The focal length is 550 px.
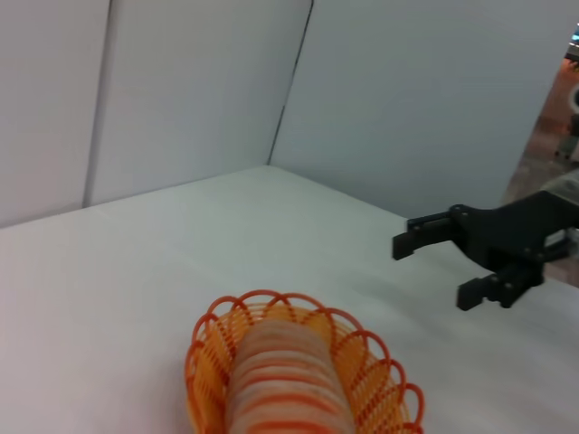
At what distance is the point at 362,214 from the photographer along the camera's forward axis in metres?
0.786

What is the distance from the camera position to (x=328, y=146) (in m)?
0.872

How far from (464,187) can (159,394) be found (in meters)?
0.609

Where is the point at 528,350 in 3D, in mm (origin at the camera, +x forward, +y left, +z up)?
(526, -232, -124)

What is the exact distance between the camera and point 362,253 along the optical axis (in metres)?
0.645

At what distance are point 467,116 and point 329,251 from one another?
1.070 ft

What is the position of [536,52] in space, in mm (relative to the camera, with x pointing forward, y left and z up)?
(745, -338, 224)

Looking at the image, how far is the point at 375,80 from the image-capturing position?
824mm

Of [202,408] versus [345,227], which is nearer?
[202,408]

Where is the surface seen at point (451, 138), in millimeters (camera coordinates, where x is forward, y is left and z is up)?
(807, -245, 118)

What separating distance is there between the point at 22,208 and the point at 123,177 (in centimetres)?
12.4

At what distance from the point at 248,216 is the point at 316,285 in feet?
0.528

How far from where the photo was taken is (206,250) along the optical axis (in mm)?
542

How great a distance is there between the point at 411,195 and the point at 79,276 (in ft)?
1.799

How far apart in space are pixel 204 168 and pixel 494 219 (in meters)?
0.401

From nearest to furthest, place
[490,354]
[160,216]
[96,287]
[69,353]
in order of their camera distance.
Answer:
[69,353] < [96,287] < [490,354] < [160,216]

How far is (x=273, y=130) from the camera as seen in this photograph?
87.3 cm

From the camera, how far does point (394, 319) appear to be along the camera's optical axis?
512 millimetres

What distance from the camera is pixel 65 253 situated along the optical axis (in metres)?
0.464

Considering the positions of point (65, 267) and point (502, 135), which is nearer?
point (65, 267)

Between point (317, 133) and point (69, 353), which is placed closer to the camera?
point (69, 353)

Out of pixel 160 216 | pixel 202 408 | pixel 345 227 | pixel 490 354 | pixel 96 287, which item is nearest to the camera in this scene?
pixel 202 408

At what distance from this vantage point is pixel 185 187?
69.7cm
